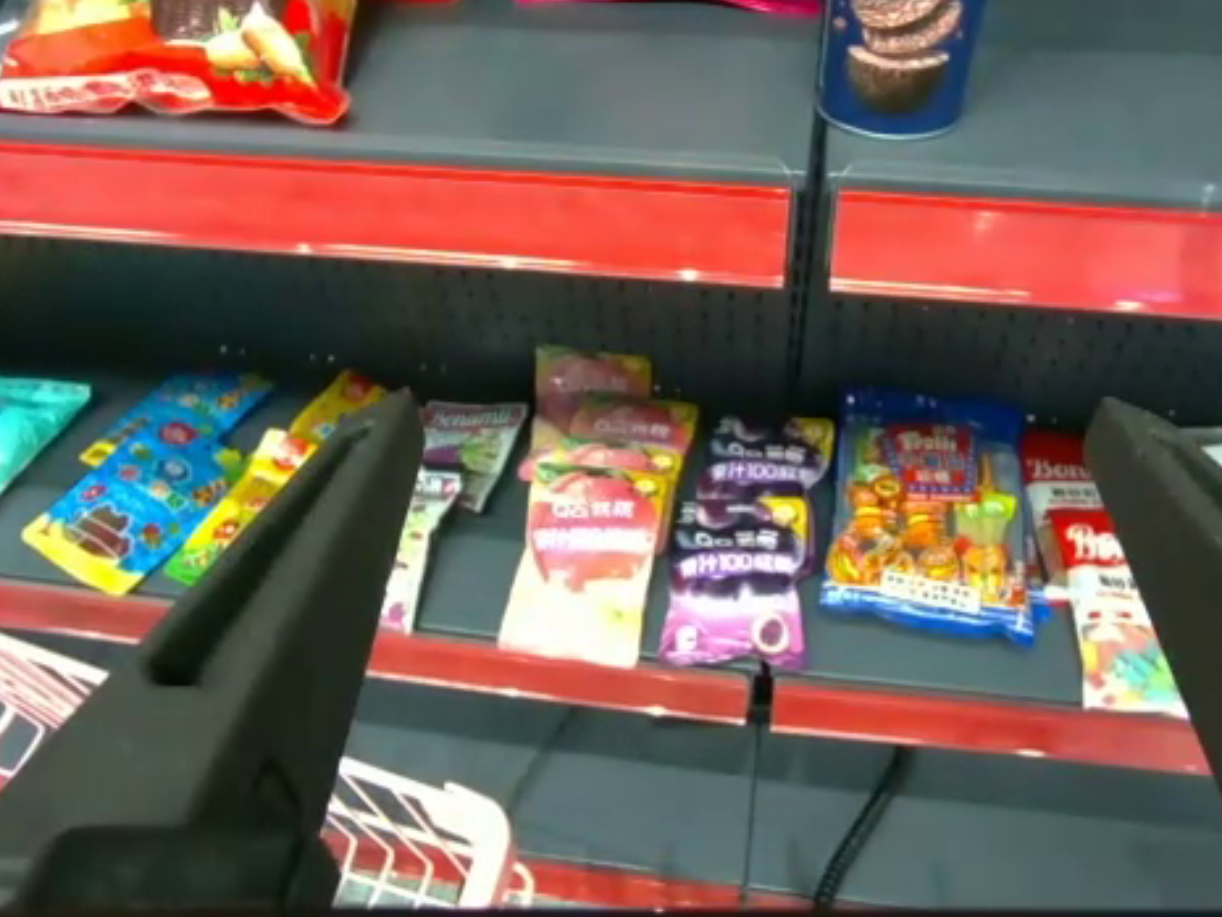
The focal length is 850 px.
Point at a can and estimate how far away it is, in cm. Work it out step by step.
Location: (902, 19)
Endpoints: (824, 49), (971, 60)
Size in the image = sqrt((971 - 824)^2 + (60 - 49)^2) = 147 px
Real size ≈ 6.1 cm
Depth = focal length * real size / size in the image = 850 * 6.1 / 147 = 35.3 cm
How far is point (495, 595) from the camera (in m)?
0.69
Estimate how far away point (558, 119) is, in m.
0.37
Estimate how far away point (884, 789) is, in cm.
95.4
